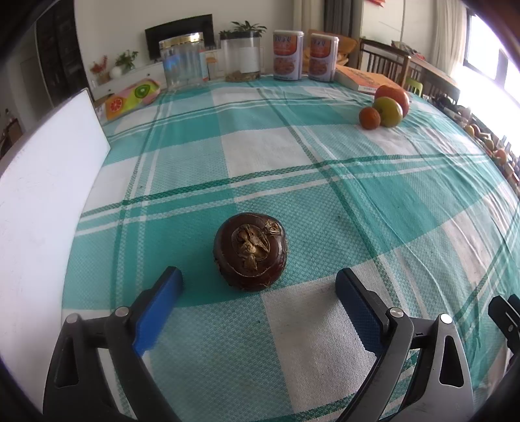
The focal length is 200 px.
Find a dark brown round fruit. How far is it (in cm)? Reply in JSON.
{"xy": [250, 246], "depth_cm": 10.0}
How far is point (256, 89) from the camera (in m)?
0.31
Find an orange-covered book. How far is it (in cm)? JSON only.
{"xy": [356, 80], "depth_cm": 33.2}
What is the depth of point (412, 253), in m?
0.12
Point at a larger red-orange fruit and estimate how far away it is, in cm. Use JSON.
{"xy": [398, 94], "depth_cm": 22.7}
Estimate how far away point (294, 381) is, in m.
0.08
